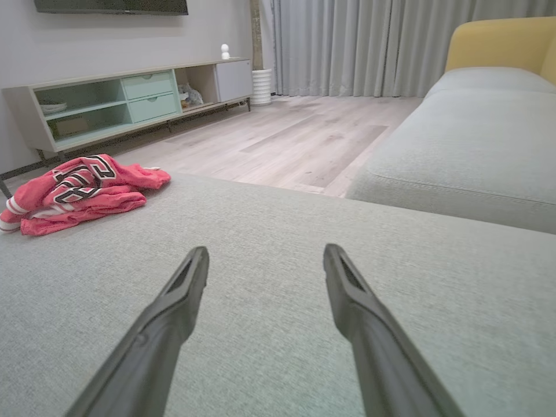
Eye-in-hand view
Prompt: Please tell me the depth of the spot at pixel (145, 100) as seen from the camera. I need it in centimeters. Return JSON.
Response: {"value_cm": 205.3}

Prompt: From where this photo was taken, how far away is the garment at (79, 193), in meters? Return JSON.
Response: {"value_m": 0.340}

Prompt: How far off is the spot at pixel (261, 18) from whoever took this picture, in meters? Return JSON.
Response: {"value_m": 3.436}

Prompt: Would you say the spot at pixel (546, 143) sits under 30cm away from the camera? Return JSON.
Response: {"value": false}

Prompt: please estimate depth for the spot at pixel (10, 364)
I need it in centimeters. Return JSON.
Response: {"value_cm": 18.2}

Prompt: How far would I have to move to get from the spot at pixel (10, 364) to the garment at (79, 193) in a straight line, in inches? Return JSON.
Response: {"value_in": 8.4}

